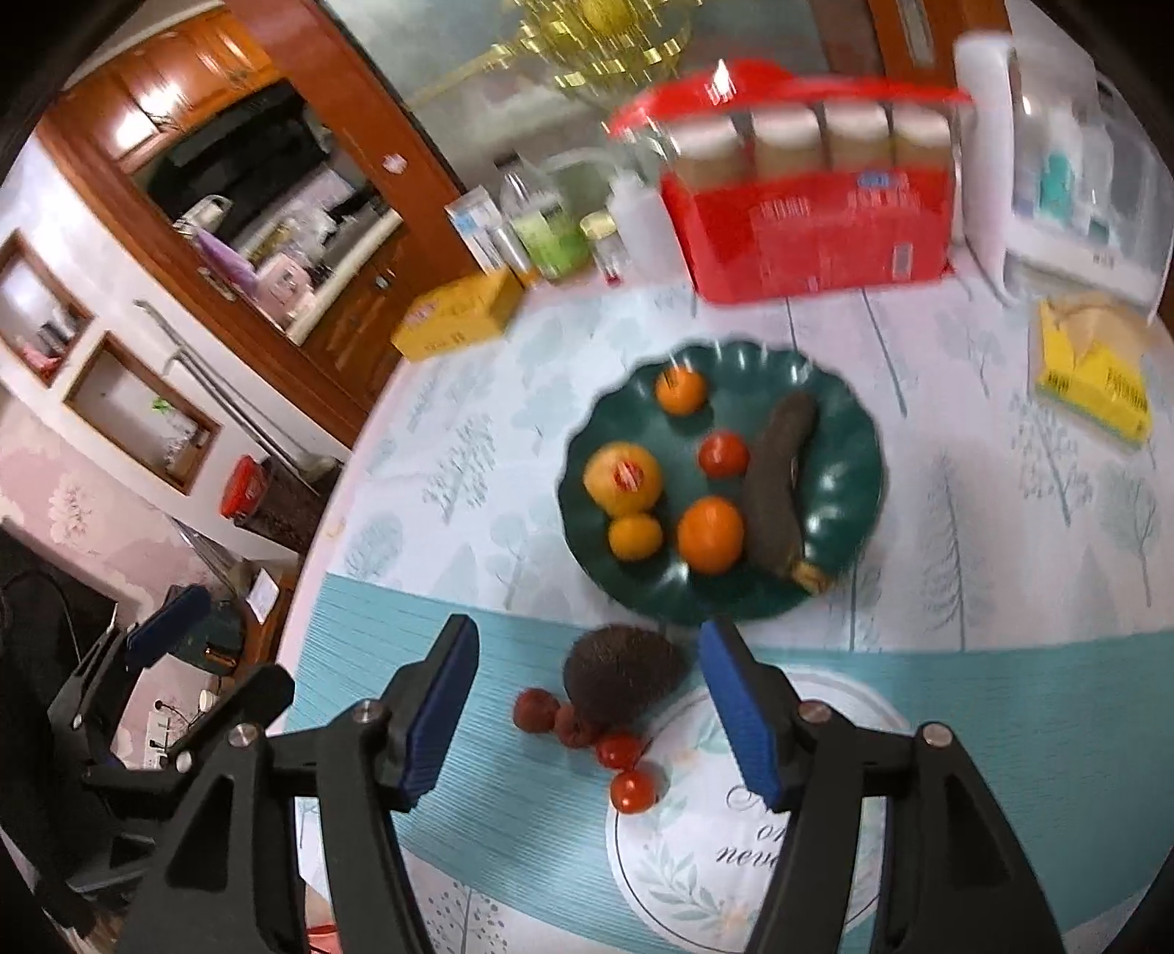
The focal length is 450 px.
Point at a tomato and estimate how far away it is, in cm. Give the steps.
Location: (723, 453)
Opposite edges: (696, 455), (749, 455)
Span in the image = 749 - 696 = 53 px
Actual span ~ 3.7 cm
Depth = focal length * actual span / span in the image = 450 * 3.7 / 53 = 31.4 cm
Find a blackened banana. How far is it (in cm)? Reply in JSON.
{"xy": [777, 483], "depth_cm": 26.7}
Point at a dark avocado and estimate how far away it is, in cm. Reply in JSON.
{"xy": [622, 678], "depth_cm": 23.5}
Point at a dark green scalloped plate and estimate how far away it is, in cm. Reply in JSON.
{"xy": [851, 410], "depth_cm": 27.9}
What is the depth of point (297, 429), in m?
1.290
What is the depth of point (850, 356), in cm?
32.6
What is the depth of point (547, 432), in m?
0.419
